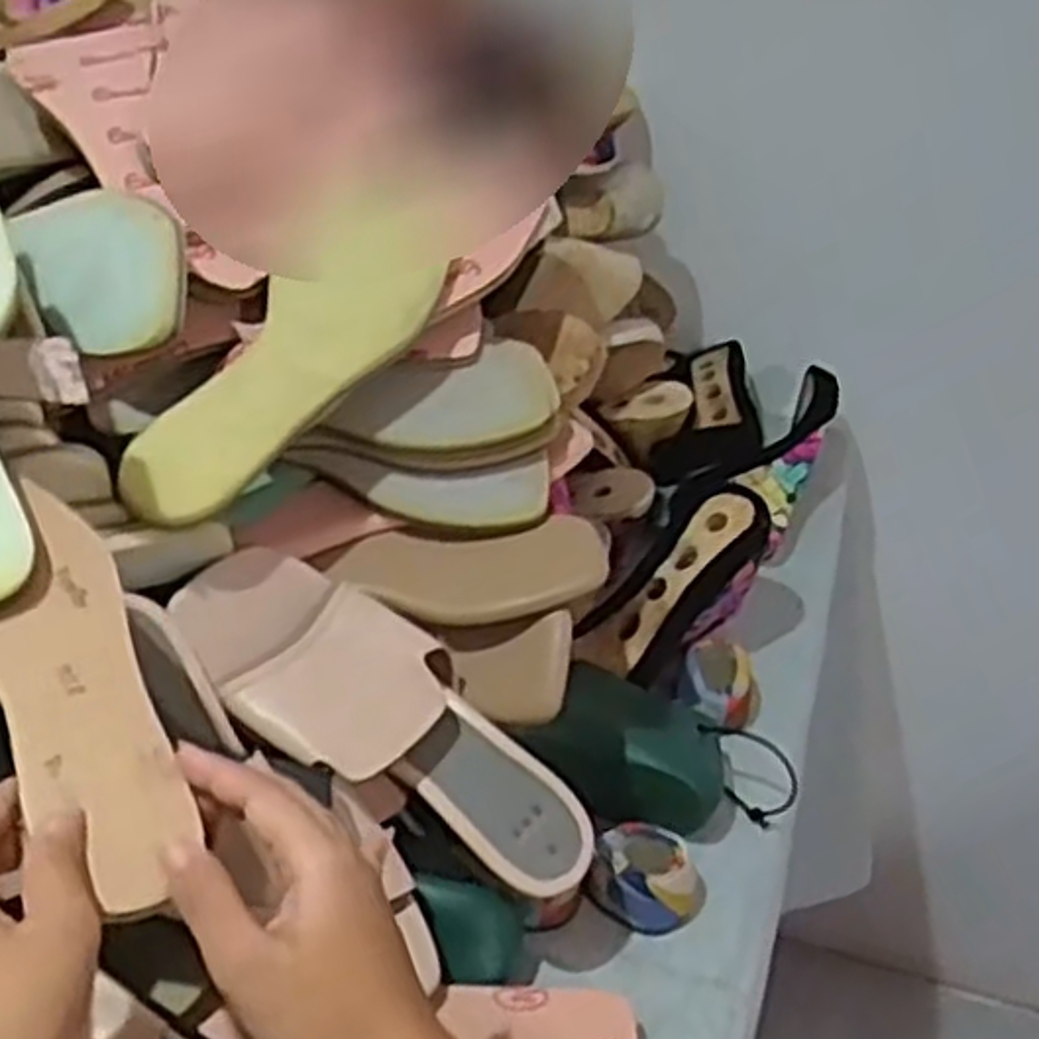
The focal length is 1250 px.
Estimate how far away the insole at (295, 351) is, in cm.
64.2
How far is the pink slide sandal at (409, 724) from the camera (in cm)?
64.1
